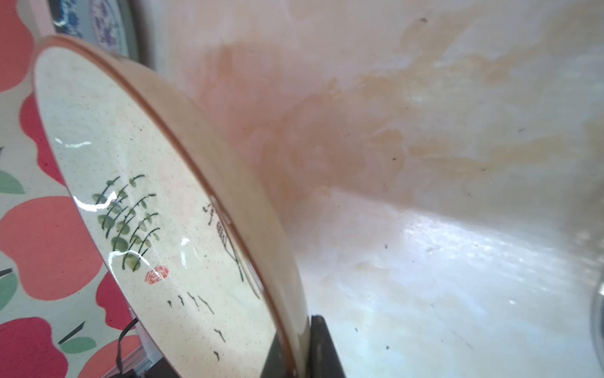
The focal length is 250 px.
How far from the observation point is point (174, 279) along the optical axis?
176 mm

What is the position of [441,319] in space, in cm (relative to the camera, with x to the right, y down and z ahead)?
(7.0, 6.1, 12.9)

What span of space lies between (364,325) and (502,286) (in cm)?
8.2

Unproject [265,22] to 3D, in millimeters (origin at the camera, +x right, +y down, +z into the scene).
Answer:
(-19, -82, 132)

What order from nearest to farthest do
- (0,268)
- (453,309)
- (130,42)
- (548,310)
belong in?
1. (548,310)
2. (453,309)
3. (130,42)
4. (0,268)

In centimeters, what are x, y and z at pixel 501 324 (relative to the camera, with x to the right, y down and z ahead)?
(8.8, 5.6, 11.3)

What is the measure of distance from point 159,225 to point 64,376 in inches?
23.83

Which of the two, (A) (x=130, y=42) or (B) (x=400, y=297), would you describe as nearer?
(B) (x=400, y=297)

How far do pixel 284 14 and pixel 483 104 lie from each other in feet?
0.315

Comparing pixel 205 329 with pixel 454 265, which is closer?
pixel 454 265

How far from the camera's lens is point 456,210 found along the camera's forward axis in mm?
108

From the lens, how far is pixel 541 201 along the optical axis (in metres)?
0.091

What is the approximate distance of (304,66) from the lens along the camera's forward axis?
5.02 inches

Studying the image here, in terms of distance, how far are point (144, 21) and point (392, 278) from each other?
0.799 feet

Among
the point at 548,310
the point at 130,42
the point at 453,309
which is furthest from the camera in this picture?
the point at 130,42

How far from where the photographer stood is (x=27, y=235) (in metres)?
0.418

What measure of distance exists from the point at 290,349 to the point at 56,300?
0.623m

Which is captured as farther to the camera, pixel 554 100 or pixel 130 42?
pixel 130 42

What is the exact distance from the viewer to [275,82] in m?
0.141

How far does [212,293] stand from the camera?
0.164 m

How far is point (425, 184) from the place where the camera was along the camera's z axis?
0.112 meters

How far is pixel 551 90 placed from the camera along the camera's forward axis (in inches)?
3.17

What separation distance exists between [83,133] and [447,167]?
17.4 cm
